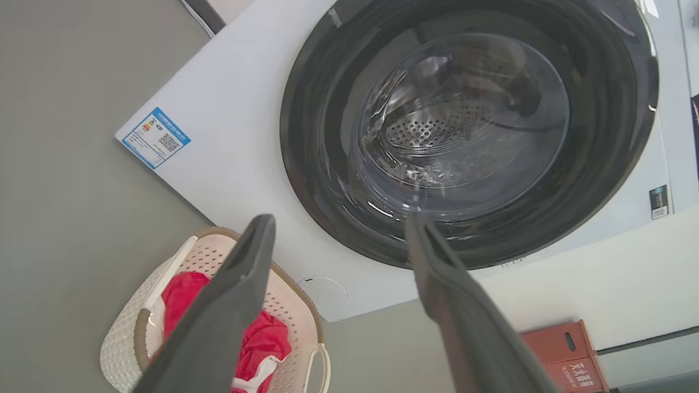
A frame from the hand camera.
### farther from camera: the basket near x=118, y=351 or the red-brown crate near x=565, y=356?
the red-brown crate

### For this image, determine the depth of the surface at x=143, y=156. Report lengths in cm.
59.9 cm

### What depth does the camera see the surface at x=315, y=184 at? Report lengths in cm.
55.1 cm

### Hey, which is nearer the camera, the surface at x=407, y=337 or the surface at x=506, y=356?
the surface at x=506, y=356

